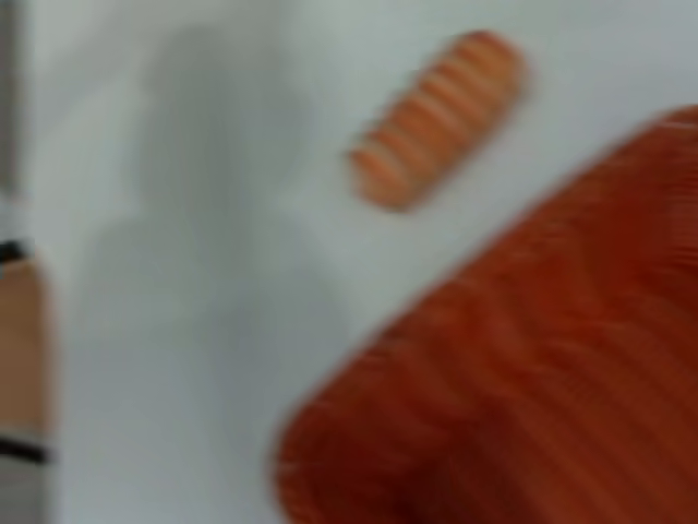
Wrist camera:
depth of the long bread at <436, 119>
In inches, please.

16.5

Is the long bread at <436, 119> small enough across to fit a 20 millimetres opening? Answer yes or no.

no

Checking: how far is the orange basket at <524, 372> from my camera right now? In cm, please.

36.8

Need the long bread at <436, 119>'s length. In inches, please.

5.6

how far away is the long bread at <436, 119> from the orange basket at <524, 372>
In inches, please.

6.5

